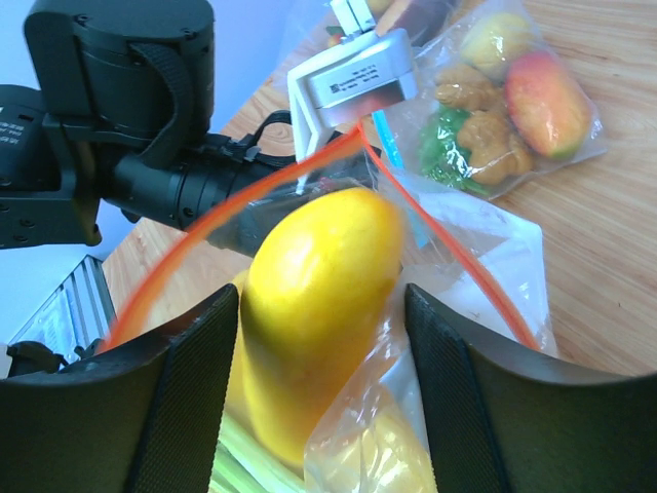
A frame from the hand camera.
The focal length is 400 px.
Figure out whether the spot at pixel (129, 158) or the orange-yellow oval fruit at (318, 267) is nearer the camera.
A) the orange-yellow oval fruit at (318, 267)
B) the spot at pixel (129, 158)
A
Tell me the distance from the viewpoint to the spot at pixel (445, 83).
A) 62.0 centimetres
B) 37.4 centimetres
B
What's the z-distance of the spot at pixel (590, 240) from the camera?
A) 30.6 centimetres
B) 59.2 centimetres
A
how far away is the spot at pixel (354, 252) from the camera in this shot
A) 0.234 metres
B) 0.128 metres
B
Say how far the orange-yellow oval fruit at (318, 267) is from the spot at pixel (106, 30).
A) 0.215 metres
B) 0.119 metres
B
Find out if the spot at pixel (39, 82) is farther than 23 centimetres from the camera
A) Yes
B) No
B
